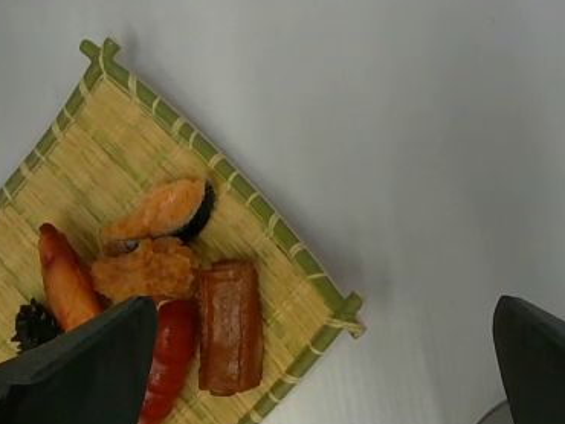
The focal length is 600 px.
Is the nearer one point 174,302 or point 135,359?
point 135,359

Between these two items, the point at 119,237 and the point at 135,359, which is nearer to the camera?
the point at 135,359

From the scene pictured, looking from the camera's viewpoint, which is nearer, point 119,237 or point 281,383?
point 281,383

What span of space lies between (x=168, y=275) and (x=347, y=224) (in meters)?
0.097

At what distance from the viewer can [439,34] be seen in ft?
1.025

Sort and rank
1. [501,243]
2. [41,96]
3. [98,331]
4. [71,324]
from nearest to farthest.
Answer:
1. [98,331]
2. [501,243]
3. [71,324]
4. [41,96]

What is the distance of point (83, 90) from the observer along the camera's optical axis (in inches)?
14.04

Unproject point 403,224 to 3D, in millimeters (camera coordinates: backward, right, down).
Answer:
(-313, 64, 7)

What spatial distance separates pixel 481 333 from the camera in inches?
11.75

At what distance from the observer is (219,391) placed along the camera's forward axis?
1.056ft

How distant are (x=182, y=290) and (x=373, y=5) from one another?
0.605 ft

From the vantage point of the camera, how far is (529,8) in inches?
11.78

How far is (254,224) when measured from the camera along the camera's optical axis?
1.084 ft

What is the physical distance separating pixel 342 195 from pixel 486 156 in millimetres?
78

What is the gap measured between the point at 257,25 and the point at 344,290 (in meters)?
0.157

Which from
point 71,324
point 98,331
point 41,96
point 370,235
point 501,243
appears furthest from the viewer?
point 41,96

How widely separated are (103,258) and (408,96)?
0.196 m

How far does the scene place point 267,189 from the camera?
33.6cm

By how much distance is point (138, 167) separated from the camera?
355mm

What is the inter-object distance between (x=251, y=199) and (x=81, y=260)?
0.358 ft

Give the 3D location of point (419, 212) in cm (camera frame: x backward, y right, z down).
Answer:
(-31.1, 7.2, 0.0)

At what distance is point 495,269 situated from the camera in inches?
11.73

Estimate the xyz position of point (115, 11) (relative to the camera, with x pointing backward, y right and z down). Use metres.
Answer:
(-0.371, -0.100, -0.120)
